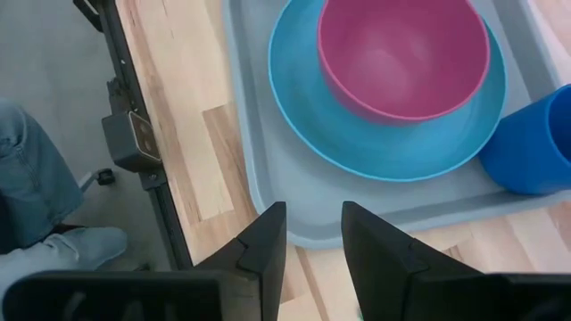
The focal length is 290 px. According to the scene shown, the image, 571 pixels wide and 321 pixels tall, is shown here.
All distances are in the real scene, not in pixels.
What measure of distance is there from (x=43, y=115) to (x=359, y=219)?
1425mm

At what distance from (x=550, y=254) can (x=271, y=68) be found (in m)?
0.342

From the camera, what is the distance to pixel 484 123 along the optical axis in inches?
11.65

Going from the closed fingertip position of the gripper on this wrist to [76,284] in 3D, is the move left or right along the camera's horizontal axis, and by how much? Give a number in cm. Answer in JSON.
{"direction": "left", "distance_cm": 3.7}

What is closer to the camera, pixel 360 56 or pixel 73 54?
pixel 360 56

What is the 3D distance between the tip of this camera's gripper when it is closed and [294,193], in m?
0.188

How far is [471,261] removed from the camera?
0.291 meters

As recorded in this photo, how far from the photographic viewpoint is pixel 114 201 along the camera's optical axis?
39.53 inches

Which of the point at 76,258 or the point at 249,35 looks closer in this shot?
the point at 249,35

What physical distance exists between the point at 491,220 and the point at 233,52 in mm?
325

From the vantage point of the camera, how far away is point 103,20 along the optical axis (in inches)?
13.27

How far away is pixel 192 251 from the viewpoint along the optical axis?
286 millimetres

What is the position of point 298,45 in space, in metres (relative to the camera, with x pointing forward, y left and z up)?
(0.323, -0.014, 0.131)

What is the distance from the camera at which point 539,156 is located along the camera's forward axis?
23.6 centimetres

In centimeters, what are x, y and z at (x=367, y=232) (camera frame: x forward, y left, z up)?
(7.9, -2.2, -1.9)

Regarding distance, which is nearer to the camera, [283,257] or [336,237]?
[283,257]

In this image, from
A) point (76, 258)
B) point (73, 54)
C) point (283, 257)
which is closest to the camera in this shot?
point (283, 257)

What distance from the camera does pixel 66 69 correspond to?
115.0 centimetres

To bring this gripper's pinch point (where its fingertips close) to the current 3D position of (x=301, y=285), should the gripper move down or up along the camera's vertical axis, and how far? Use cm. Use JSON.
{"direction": "down", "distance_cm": 10.0}

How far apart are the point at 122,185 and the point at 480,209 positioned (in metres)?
1.064

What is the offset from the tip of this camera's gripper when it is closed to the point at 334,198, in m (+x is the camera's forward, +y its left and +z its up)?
(0.188, -0.039, -0.017)

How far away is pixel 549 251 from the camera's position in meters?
0.296

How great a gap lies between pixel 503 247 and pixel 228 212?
28.5 cm

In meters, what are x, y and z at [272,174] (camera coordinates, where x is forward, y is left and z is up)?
(0.301, 0.014, -0.011)

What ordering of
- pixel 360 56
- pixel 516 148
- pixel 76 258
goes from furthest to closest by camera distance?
1. pixel 76 258
2. pixel 360 56
3. pixel 516 148

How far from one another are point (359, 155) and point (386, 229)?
8.88 inches

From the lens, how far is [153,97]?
31.8 cm
